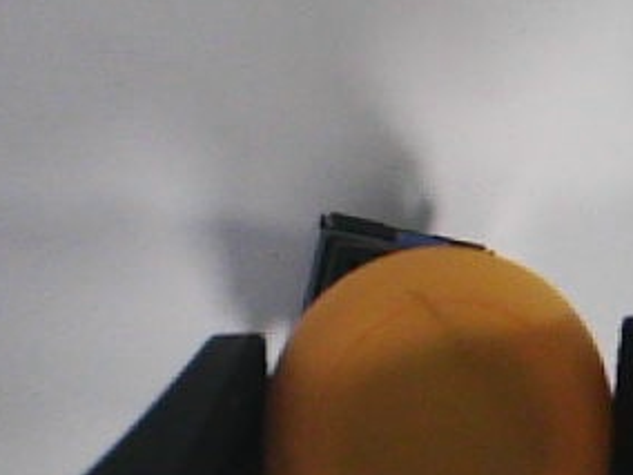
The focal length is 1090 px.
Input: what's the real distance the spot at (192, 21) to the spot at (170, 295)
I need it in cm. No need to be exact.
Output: 5 centimetres
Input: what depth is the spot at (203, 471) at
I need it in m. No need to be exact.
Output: 0.09 metres
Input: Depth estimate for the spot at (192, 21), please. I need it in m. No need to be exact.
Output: 0.21 metres
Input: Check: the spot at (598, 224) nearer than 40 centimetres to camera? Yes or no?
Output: yes
